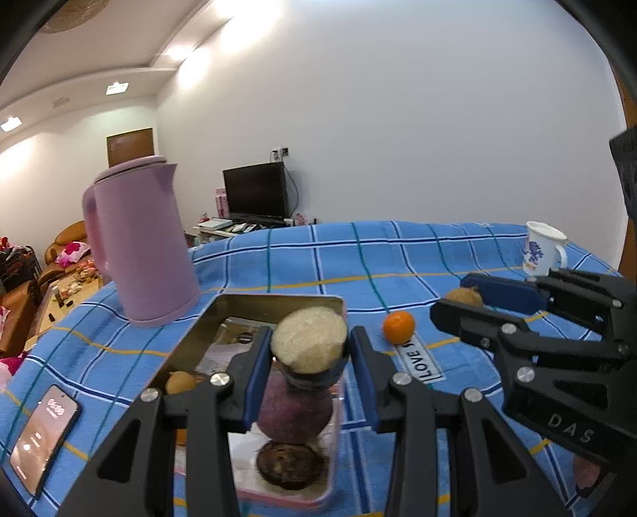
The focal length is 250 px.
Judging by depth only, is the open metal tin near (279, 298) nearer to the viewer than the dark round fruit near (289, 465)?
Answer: No.
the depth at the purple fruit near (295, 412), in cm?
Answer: It's 11.7 centimetres away.
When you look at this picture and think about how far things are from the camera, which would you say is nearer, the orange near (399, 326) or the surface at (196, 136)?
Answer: The orange near (399, 326) is closer to the camera.
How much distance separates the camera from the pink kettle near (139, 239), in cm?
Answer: Somewhere near 25.2 centimetres.
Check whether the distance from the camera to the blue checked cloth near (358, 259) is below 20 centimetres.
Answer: No.
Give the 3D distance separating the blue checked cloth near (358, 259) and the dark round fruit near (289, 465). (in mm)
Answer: About 336 millimetres.
